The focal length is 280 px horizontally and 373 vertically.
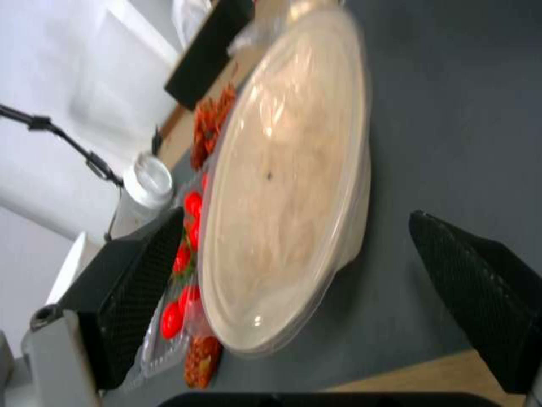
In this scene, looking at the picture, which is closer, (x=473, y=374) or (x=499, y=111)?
(x=473, y=374)

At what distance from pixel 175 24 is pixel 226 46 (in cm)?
14.3

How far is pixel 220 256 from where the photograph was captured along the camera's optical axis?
0.222 meters

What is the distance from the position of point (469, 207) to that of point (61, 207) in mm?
1386

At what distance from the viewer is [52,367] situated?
0.198 ft

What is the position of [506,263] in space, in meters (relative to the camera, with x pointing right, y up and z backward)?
(0.070, -0.014, -0.081)

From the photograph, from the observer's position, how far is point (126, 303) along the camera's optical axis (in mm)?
78

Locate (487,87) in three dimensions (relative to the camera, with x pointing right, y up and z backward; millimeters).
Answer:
(134, 53, -169)

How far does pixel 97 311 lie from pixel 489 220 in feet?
0.565

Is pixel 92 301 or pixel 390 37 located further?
pixel 390 37

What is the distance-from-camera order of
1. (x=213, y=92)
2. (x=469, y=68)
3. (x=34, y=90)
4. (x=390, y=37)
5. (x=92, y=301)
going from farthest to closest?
(x=34, y=90)
(x=213, y=92)
(x=390, y=37)
(x=469, y=68)
(x=92, y=301)

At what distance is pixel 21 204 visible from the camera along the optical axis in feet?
3.714

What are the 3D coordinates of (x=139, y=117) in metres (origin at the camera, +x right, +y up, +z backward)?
(-0.409, 0.195, -0.839)

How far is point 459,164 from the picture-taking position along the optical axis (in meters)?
0.162

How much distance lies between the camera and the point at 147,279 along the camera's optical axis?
0.090 metres

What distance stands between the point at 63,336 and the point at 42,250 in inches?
51.55

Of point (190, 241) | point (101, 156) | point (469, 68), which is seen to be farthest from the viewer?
point (101, 156)

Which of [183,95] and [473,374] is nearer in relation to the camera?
[473,374]

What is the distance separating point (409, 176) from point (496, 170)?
0.155 feet

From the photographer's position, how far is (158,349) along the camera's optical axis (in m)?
0.339

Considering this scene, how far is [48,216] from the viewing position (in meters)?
1.171

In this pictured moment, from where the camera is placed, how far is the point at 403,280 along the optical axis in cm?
16.0

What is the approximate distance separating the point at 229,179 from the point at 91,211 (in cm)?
112.4
